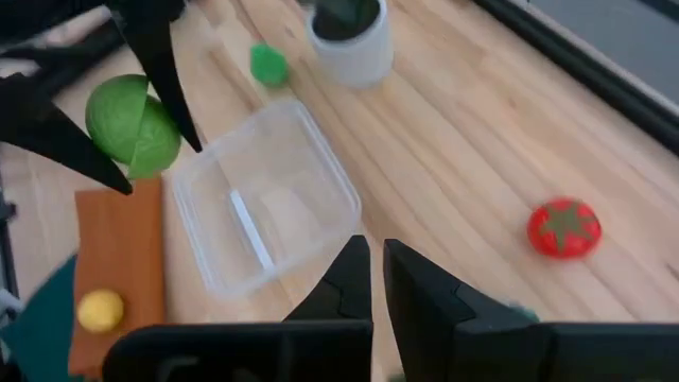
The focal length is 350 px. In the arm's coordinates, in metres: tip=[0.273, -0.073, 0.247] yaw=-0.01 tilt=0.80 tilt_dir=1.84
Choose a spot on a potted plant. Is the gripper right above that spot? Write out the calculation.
Potted plant: at (347, 22)
Where the gripper would land: (421, 313)
Gap right in the picture ≈ -0.046 m
Gap up in the picture ≈ 0.298 m
Picture right, in the arm's axes = (cos(yaw), sin(yaw)) = (cos(-0.01), sin(-0.01)) = (1.000, -0.010)
Picture up, in the arm's axes = (-sin(yaw), cos(yaw)) = (0.010, 1.000)
Move = gap right × picture right + gap up × picture up = -0.046 × (1.000, -0.010) + 0.298 × (0.010, 1.000) = (-0.043, 0.298) m
Goal = tip + move = (0.273, -0.073) + (-0.043, 0.298) = (0.230, 0.225) m
Distance to move = √((-0.043)² + 0.298²) = 0.301 m
Lined up (within 0.02 m)? 0.301 ≥ 0.02, so no
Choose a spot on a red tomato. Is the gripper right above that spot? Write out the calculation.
Red tomato: at (564, 227)
Where the gripper would land: (421, 313)
Gap right in the picture ≈ 0.125 m
Gap up in the picture ≈ 0.061 m
Picture right, in the arm's axes = (cos(yaw), sin(yaw)) = (cos(-0.01), sin(-0.01)) = (1.000, -0.010)
Picture up, in the arm's axes = (-sin(yaw), cos(yaw)) = (0.010, 1.000)
Move = gap right × picture right + gap up × picture up = 0.125 × (1.000, -0.010) + 0.061 × (0.010, 1.000) = (0.126, 0.060) m
Goal = tip + move = (0.273, -0.073) + (0.126, 0.060) = (0.399, -0.013) m
Distance to move = √(0.126² + 0.060²) = 0.140 m
Lined up (within 0.02 m)? 0.140 ≥ 0.02, so no
